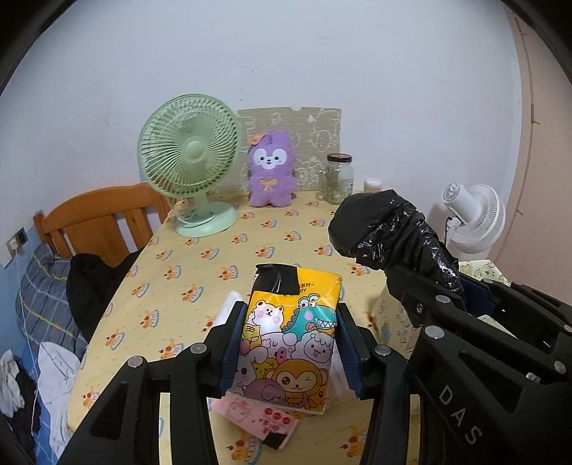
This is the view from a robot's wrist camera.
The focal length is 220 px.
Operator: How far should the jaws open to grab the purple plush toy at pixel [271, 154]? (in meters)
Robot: 0.12 meters
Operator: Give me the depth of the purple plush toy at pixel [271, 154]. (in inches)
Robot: 22 inches
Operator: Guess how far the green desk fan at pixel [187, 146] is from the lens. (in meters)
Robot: 0.34 meters
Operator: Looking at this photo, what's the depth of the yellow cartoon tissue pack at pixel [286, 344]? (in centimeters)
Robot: 9 centimeters
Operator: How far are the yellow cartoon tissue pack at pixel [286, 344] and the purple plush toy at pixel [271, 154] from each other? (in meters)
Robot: 0.56 meters
